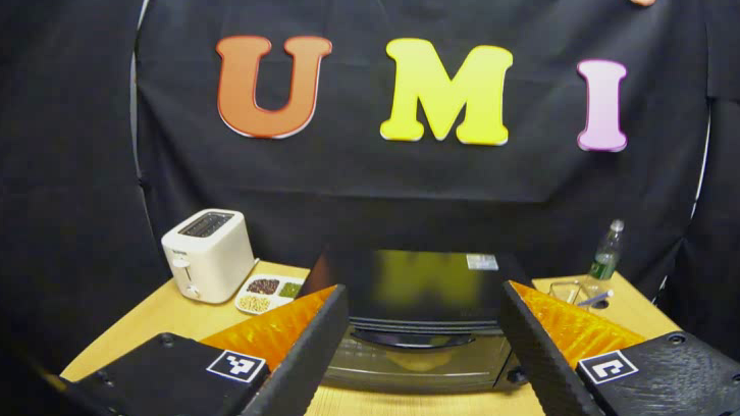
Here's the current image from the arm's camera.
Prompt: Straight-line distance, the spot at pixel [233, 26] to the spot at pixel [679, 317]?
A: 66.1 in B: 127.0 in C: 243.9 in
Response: A

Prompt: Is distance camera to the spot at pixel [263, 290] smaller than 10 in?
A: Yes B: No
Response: B

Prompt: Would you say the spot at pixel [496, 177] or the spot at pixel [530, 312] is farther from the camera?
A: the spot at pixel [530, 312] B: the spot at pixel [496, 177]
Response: B

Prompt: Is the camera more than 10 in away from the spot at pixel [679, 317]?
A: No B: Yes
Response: B

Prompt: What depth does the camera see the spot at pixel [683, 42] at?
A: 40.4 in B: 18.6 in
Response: B

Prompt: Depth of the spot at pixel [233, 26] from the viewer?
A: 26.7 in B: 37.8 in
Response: A

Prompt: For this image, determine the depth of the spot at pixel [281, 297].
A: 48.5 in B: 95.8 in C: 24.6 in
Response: C

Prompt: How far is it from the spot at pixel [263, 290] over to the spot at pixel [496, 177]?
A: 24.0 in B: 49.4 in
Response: A

